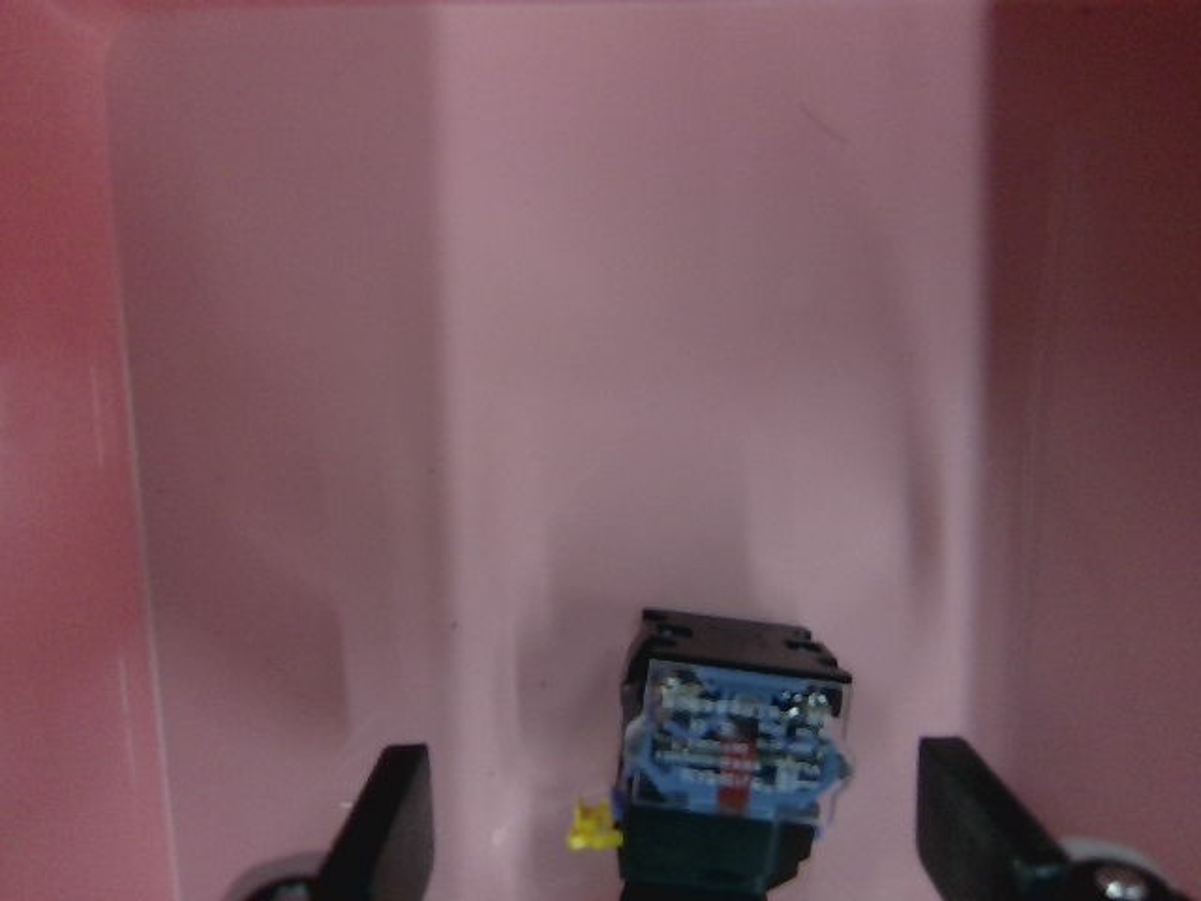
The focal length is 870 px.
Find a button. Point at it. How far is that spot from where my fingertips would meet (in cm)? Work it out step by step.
Where the fingertips would meet: pixel (669, 767), depth ≈ 16.0 cm
Button: pixel (736, 734), depth ≈ 13.8 cm
Ahead = object depth − fingertip depth = 13.8 − 16.0 = -2.2 cm
Right of the fingertips ≈ 0.9 cm
Down from the fingertips ≈ -1.3 cm
Distance = √(ahead² + right² + down²) = √((-2.2)² + 0.9² + (-1.3)²) = 2.7 cm
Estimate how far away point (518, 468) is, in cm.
16.2
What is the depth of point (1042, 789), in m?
0.170
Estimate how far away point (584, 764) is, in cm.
17.0
